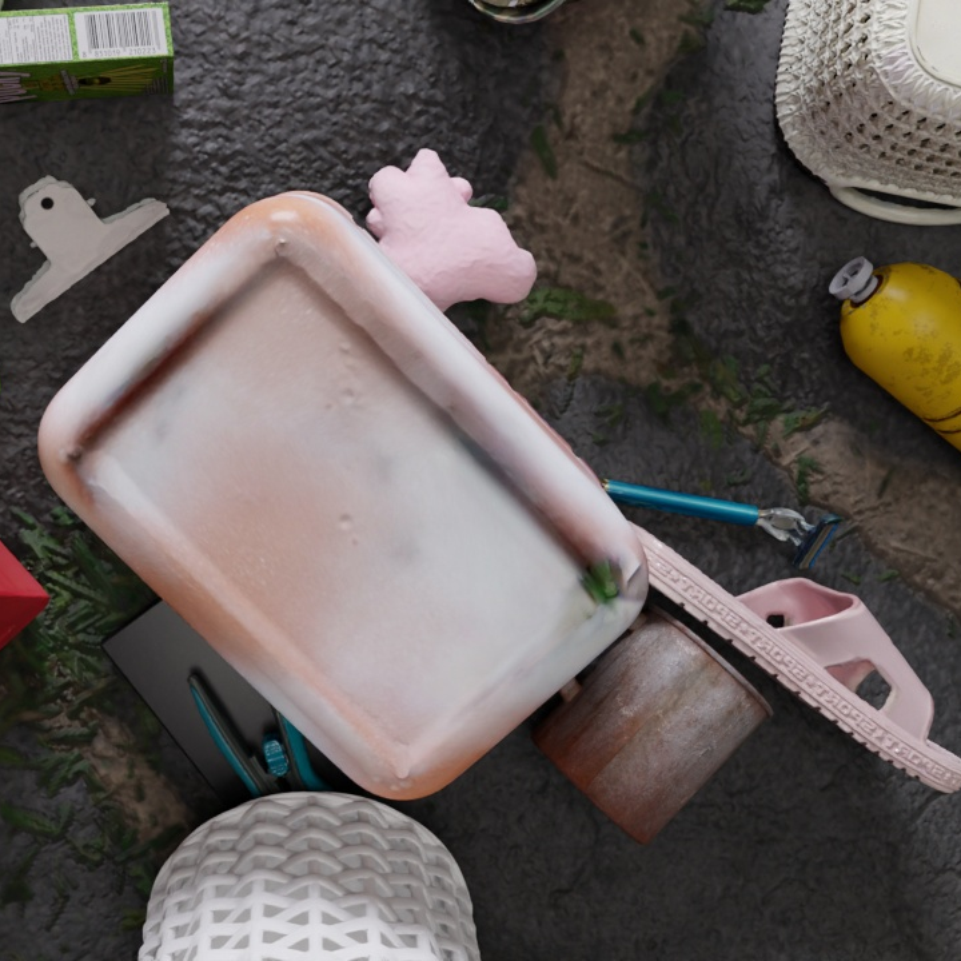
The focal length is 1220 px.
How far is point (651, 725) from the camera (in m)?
0.641
